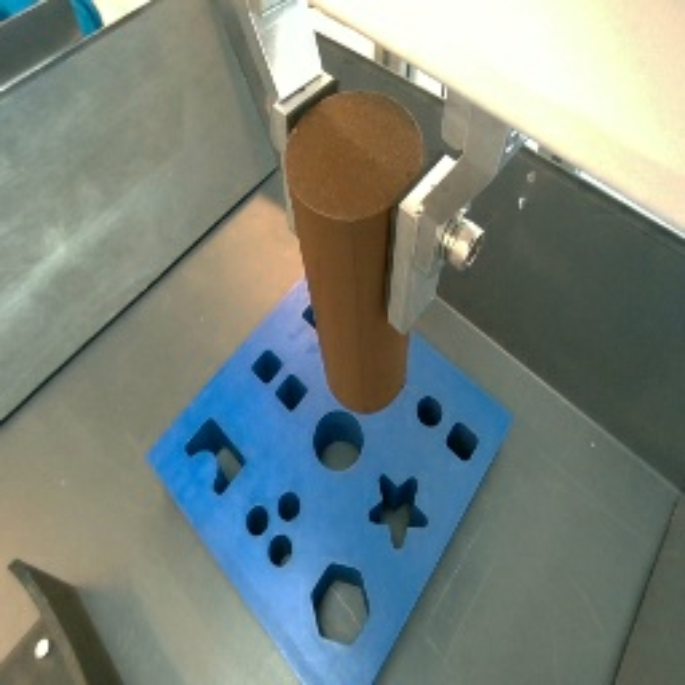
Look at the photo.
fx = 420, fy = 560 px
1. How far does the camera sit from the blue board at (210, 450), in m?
It's roughly 0.39 meters from the lens.
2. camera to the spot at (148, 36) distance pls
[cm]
It's about 50 centimeters away.
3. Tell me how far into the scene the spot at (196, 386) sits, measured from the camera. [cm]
44 centimeters from the camera.
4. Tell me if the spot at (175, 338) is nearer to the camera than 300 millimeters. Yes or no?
no
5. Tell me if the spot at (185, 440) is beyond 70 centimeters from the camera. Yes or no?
no
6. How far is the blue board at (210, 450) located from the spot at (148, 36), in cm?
They're about 39 centimeters apart.
